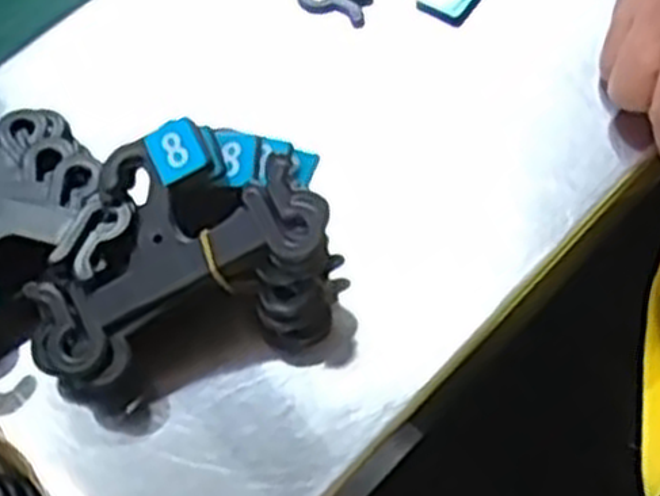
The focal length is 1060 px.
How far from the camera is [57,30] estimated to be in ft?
1.580

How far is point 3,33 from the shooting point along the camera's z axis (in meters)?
0.501

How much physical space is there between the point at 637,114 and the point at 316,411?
17.2cm

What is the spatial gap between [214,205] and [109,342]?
6.1 centimetres

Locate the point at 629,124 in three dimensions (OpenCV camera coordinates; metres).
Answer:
(0.122, -0.050, 0.424)

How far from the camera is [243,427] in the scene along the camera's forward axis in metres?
0.375

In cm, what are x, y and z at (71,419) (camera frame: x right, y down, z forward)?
(-9.2, 6.1, 38.1)

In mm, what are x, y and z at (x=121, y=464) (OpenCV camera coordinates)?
(-72, 75, 372)

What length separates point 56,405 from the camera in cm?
38.4

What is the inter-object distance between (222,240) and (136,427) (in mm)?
73

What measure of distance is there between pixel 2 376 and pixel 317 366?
0.381 ft

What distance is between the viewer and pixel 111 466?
0.371 metres

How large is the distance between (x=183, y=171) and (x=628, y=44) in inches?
7.09

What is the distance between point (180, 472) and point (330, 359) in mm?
65

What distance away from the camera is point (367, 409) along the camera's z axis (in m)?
0.373

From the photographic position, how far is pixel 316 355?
0.385 metres

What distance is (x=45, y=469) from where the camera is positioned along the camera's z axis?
375 millimetres

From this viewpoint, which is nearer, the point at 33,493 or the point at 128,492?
the point at 33,493

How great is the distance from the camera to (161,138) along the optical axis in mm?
388

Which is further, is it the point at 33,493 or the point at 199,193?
the point at 199,193
